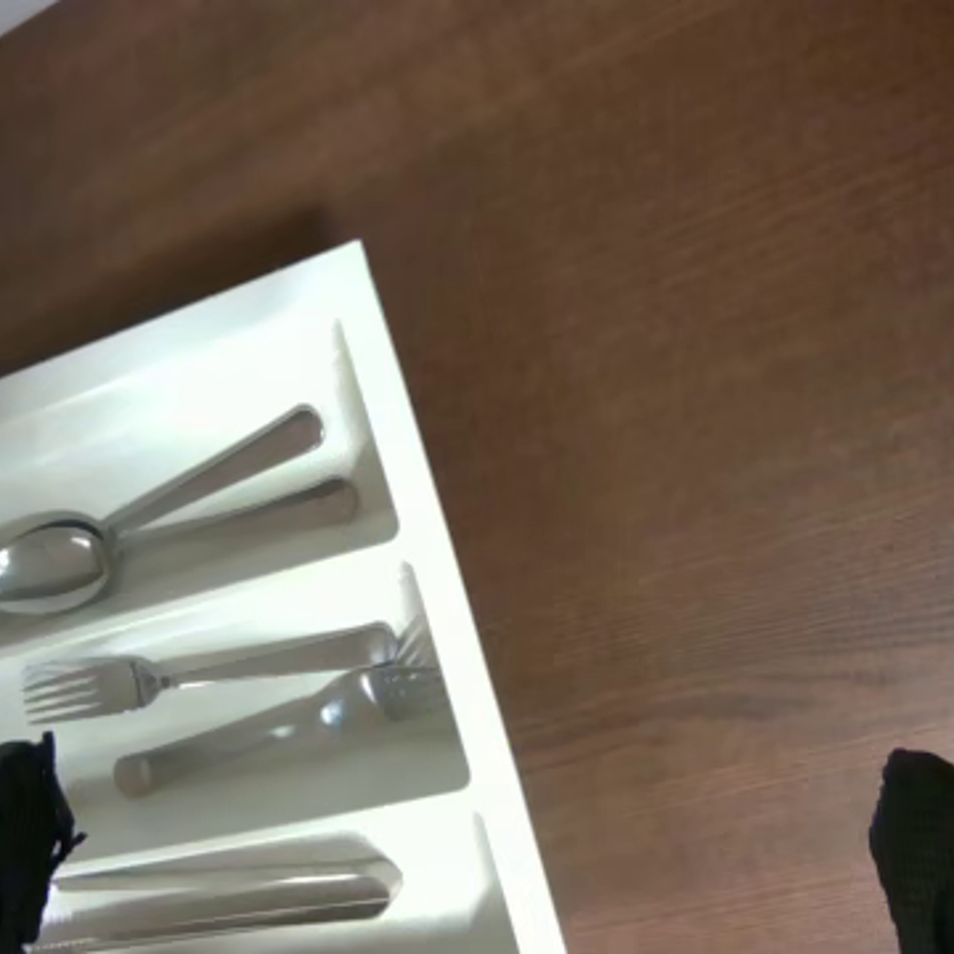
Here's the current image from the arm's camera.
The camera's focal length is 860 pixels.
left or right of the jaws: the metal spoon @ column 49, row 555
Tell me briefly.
Left for the metal spoon @ column 49, row 555.
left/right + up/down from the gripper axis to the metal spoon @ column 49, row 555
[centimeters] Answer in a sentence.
The gripper should go 20.0 cm left and 13.5 cm down.
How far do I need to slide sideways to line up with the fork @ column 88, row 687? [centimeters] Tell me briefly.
Approximately 18.6 cm left.
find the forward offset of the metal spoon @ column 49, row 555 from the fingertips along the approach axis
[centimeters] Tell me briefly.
28.5 cm more.
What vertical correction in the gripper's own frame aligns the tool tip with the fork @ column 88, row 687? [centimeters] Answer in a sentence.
The TCP, moving up or down in the tool frame to center on the fork @ column 88, row 687, needs to go 20.0 cm down.
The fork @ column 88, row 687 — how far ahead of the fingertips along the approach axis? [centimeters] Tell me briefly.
Still 26.7 cm.
